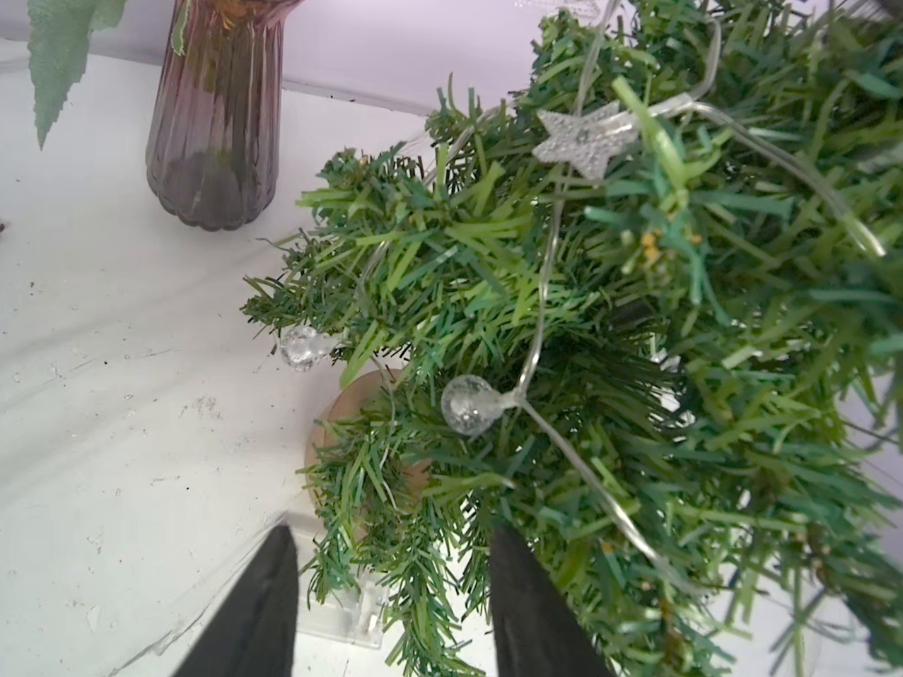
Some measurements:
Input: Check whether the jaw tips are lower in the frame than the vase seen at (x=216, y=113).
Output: Yes
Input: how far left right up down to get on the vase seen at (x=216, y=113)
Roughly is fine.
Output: Left: 12 cm, up: 4 cm
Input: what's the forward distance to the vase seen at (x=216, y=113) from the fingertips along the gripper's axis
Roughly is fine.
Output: Roughly 26 cm
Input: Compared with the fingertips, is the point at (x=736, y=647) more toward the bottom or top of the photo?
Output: Bottom
